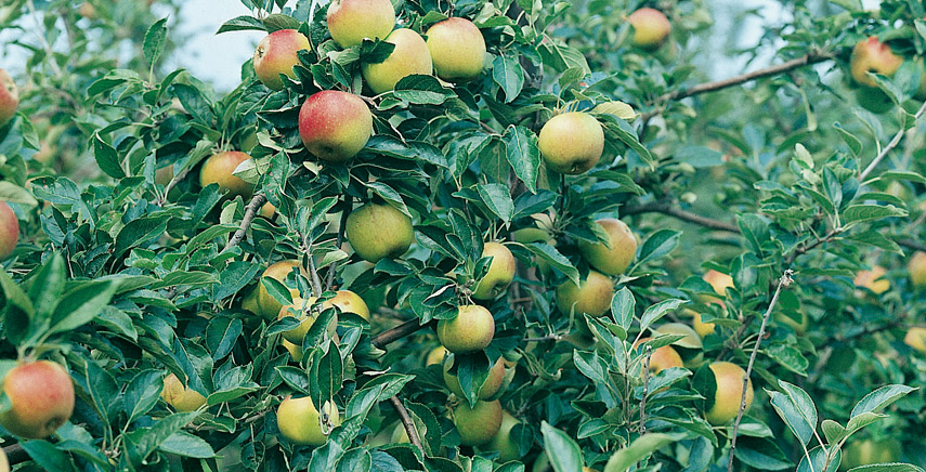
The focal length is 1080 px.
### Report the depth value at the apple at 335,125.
107.0 centimetres or so.

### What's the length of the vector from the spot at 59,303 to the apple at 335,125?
Estimated: 33.7 centimetres.

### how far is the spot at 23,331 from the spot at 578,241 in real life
The distance is about 66.9 centimetres.

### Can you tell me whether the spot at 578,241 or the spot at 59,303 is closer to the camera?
The spot at 59,303, I think.

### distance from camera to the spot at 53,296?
That's 83.2 centimetres.

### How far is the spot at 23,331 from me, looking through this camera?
I'd estimate 84.3 centimetres.

